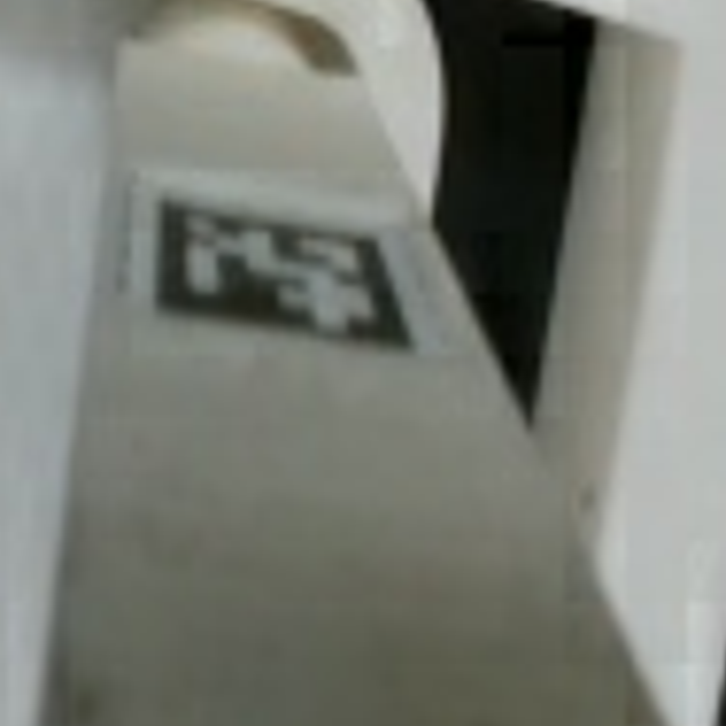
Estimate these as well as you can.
**Pixel (660,436) — depth (cm)? Number only.**
17.8

**Is pixel (606,34) nearer to the camera than pixel (274,459), or the other way round?**
pixel (274,459)

**How far is pixel (660,436) away from pixel (204,235) (cm)? Number only.**
9.2

**For this image, determine the depth of pixel (289,691). [cm] Number only.**
6.1

